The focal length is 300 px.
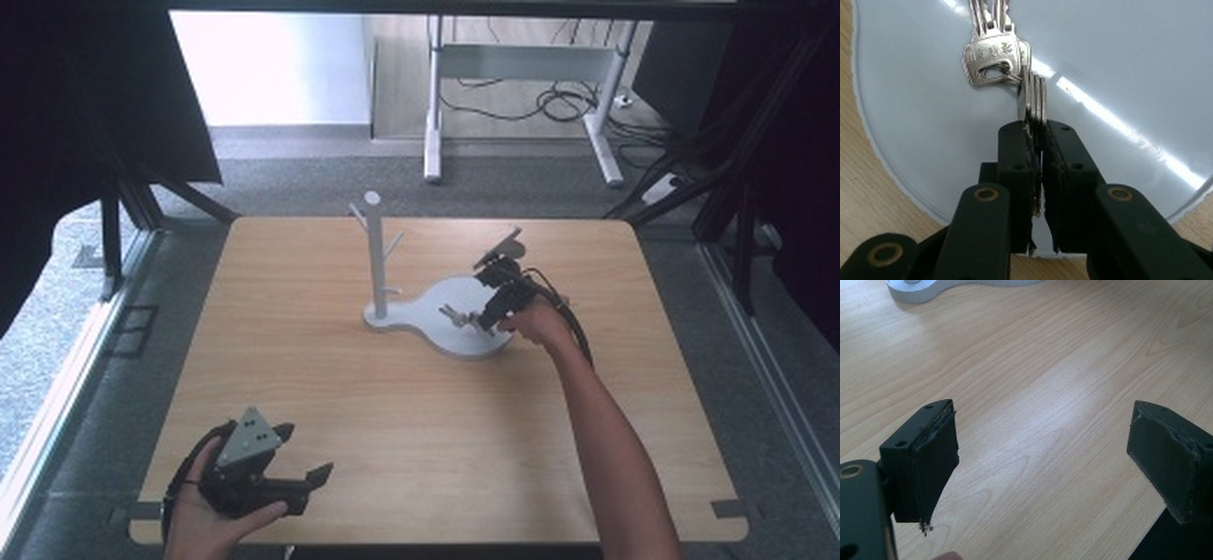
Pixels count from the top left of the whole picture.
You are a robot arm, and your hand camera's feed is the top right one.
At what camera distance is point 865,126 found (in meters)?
0.13

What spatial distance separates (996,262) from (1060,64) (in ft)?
0.30

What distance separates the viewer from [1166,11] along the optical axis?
121mm

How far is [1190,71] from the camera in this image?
120 millimetres

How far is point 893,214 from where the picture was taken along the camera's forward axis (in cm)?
13.9

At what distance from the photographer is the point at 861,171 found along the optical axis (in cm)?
14.0

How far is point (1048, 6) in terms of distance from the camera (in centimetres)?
12.5

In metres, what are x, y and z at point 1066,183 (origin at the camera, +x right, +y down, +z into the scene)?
(0.010, 0.011, 0.077)

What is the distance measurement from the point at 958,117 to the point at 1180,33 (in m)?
0.10

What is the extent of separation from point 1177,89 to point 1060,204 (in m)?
0.07

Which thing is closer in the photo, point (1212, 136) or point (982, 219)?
point (982, 219)

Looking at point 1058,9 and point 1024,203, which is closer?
point 1024,203

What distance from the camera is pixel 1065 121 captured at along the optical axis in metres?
0.12

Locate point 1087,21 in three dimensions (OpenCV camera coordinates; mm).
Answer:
(25, -49, 123)

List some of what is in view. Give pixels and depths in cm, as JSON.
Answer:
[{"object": "white tray", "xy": [1165, 51], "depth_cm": 12.1}]

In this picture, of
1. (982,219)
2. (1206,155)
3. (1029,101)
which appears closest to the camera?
(982,219)

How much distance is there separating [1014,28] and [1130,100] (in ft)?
0.18

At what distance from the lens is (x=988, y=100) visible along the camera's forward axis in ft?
0.41
